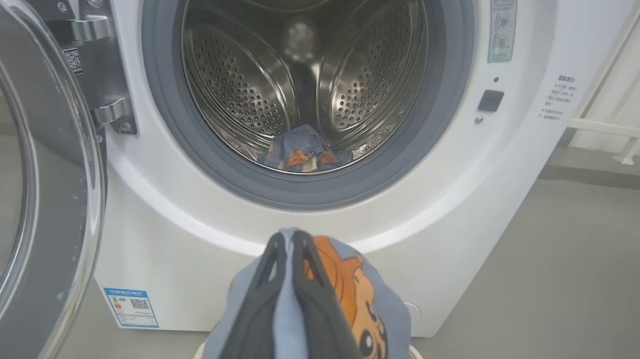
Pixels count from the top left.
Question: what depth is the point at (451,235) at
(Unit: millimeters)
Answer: It's about 410 millimeters away.

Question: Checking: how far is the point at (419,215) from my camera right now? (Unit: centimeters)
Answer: About 40.4 centimeters.

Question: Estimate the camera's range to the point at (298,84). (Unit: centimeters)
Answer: 61.8 centimeters.

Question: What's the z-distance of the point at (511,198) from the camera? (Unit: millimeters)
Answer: 384 millimeters, roughly.

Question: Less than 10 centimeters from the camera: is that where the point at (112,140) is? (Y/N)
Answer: N

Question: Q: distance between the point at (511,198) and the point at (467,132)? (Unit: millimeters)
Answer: Around 109 millimeters, point to point.

